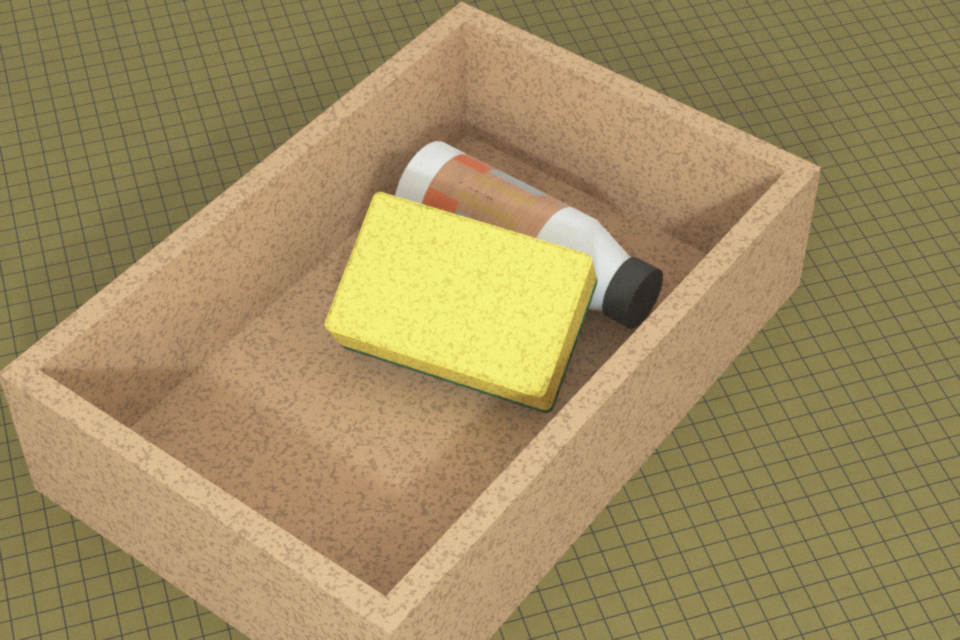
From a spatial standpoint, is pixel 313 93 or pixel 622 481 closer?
pixel 622 481

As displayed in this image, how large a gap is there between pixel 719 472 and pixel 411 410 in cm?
13.7

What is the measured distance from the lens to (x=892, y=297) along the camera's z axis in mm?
816

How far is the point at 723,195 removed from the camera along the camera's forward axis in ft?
2.624

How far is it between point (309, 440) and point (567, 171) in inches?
7.89

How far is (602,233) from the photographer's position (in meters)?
0.787

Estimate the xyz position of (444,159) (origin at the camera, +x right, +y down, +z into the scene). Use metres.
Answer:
(-0.017, -0.075, 0.813)

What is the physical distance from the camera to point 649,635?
692 mm

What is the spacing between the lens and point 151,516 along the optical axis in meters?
0.679

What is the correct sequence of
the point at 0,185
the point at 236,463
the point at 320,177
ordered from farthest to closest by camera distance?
the point at 0,185, the point at 320,177, the point at 236,463

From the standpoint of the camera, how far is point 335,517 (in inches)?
28.67

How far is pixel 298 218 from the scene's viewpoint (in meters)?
0.796

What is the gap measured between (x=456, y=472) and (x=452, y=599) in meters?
0.111

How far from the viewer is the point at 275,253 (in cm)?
79.4

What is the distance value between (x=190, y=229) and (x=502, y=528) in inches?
7.86

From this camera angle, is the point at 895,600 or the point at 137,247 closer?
the point at 895,600

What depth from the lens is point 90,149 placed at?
89.0 centimetres

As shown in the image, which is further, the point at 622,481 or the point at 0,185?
the point at 0,185

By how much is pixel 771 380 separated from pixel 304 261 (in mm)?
223

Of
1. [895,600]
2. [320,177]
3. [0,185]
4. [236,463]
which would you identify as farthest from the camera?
[0,185]

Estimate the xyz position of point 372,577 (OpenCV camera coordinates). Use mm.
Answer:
(-44, 105, 708)

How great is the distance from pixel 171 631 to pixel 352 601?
0.114 m

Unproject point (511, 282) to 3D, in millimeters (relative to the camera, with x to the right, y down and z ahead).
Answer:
(13, -16, 744)
